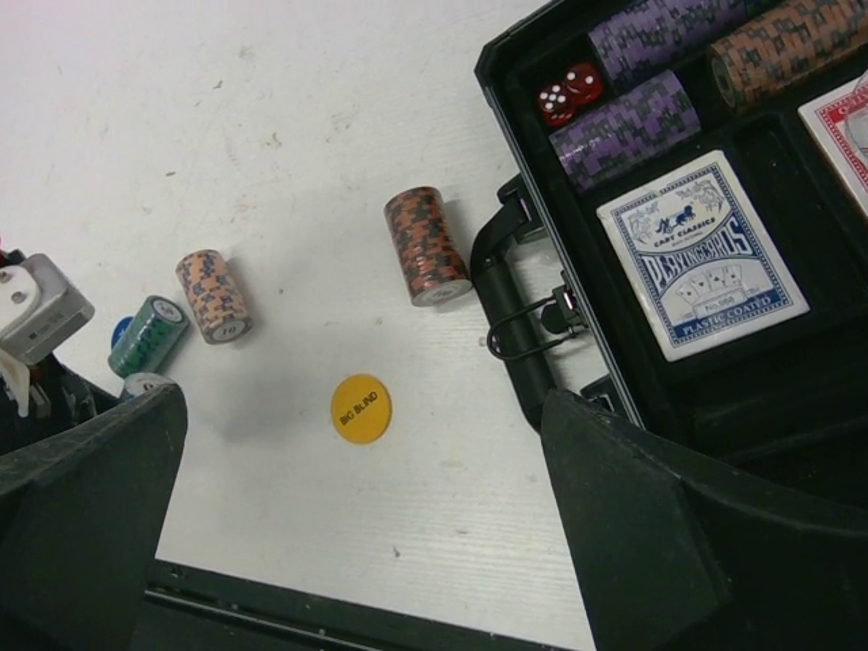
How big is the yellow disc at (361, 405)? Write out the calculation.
Actual span: about 4.8 cm
Edges: (361, 375), (361, 444)
Apparent span = 444 - 375 = 69 px
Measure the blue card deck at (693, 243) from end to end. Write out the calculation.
Actual span: about 8.8 cm
Edges: (661, 178), (739, 336)
Apparent span = sqrt((739 - 661)^2 + (336 - 178)^2) = 176 px
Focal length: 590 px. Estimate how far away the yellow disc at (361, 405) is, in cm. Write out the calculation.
Depth = focal length * actual span / apparent span = 590 * 4.8 / 69 = 41.0 cm
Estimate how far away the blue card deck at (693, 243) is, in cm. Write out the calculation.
Depth = focal length * actual span / apparent span = 590 * 8.8 / 176 = 29.5 cm
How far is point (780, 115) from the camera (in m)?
0.281
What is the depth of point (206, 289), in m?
0.450
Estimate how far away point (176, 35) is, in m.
0.562
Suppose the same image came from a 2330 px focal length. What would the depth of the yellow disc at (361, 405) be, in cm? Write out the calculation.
Depth = focal length * actual span / apparent span = 2330 * 4.8 / 69 = 162.1 cm
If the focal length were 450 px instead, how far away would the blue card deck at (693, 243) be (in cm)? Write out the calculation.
Depth = focal length * actual span / apparent span = 450 * 8.8 / 176 = 22.5 cm
